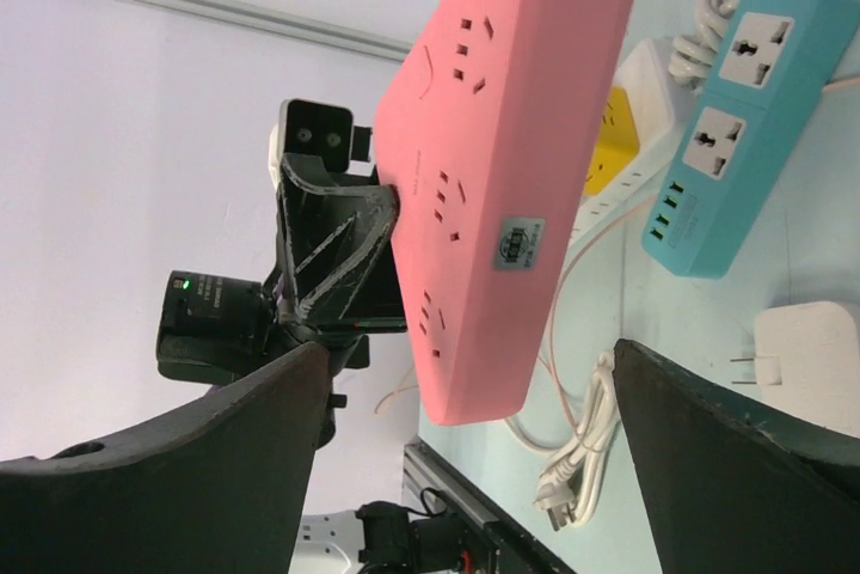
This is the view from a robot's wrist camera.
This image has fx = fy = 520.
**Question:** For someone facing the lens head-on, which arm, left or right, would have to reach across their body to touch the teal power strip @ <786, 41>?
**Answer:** Right

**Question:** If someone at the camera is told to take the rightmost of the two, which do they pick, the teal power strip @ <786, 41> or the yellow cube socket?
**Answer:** The teal power strip

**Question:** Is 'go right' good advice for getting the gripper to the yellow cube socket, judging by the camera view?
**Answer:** Yes

